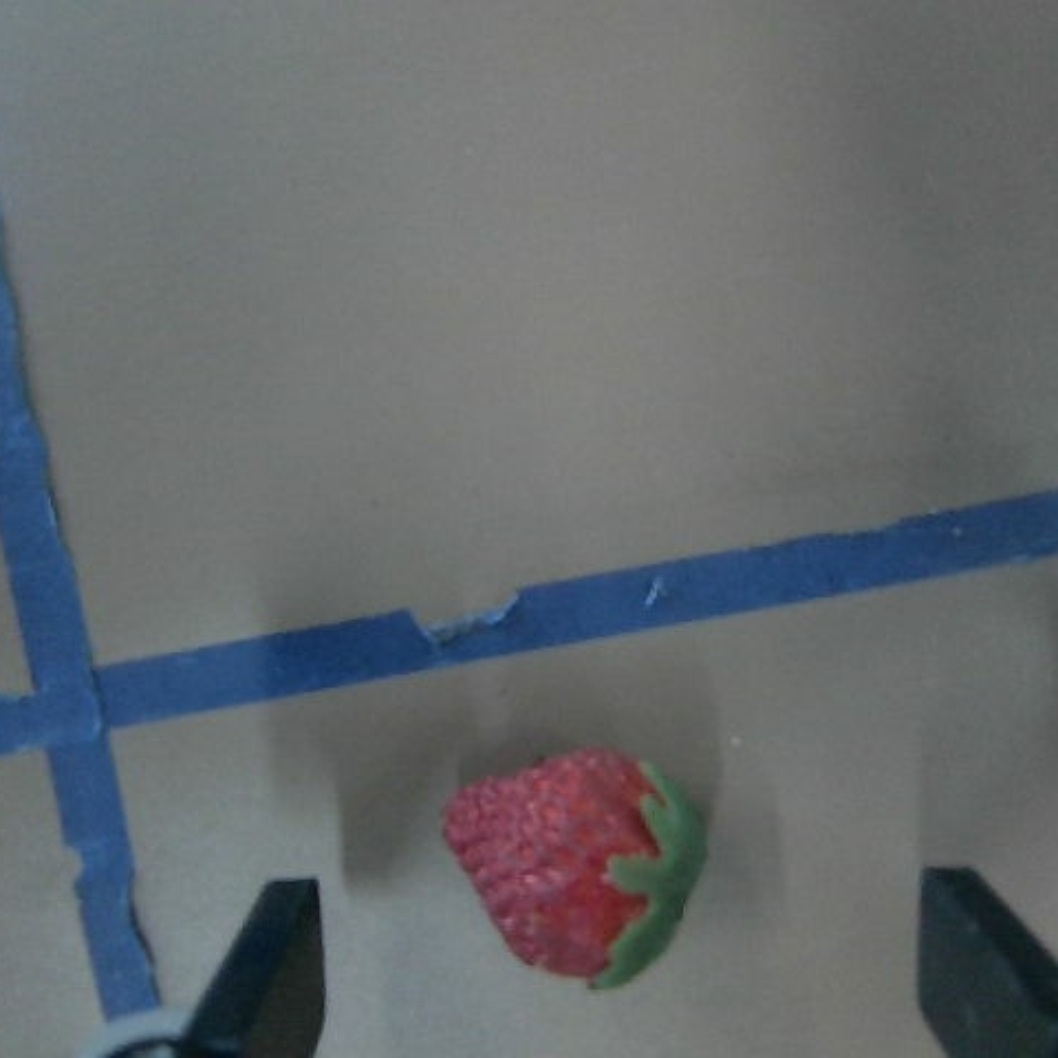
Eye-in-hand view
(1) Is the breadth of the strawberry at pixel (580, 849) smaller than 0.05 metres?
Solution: yes
